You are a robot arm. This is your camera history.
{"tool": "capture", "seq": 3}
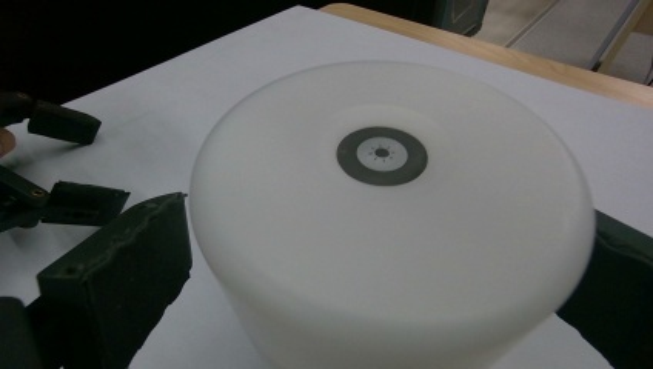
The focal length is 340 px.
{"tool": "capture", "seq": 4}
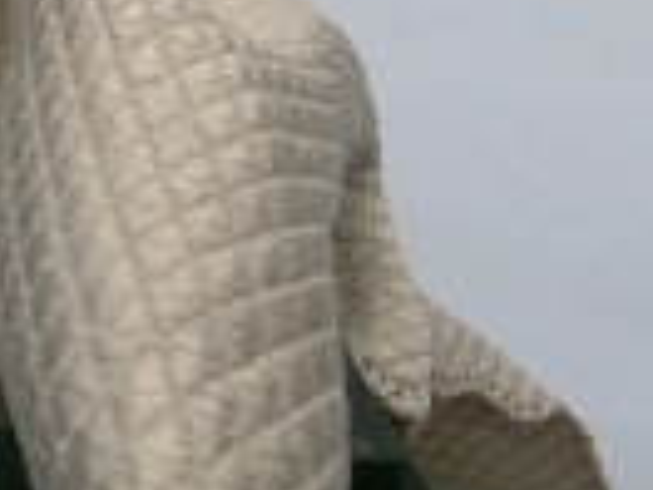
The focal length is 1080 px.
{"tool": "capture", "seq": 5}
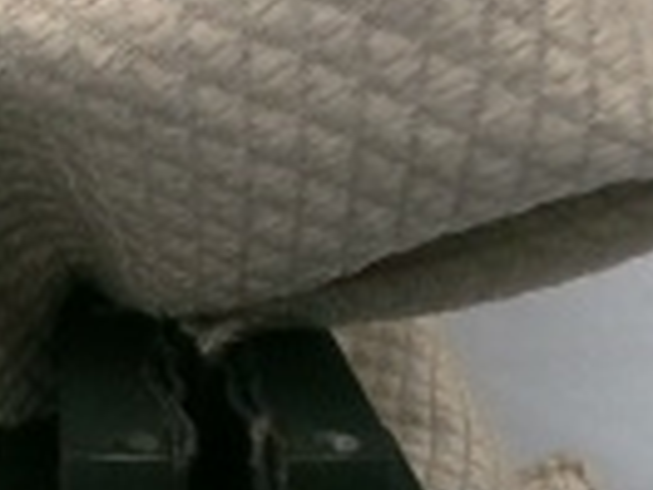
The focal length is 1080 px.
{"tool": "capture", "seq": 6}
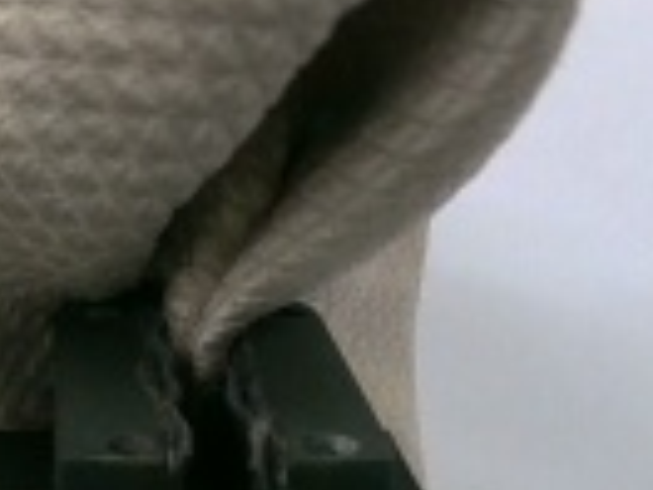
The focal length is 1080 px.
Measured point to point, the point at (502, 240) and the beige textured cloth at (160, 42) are 6.7 inches apart.
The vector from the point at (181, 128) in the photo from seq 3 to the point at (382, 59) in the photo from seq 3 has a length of 8.4 inches.
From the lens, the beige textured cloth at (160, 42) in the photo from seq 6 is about 2.9 inches away.
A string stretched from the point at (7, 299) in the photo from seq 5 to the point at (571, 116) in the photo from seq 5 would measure 1.8 inches.
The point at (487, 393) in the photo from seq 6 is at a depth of 8.2 inches.
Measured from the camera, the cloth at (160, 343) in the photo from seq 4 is 2.8 inches away.
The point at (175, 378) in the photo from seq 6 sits 3.5 inches from the camera.
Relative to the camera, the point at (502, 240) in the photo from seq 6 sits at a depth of 9.4 inches.
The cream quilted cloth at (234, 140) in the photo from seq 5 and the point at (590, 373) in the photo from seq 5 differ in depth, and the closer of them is the cream quilted cloth at (234, 140) in the photo from seq 5.
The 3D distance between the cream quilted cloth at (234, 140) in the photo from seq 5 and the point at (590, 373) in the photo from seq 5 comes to 2.8 inches.
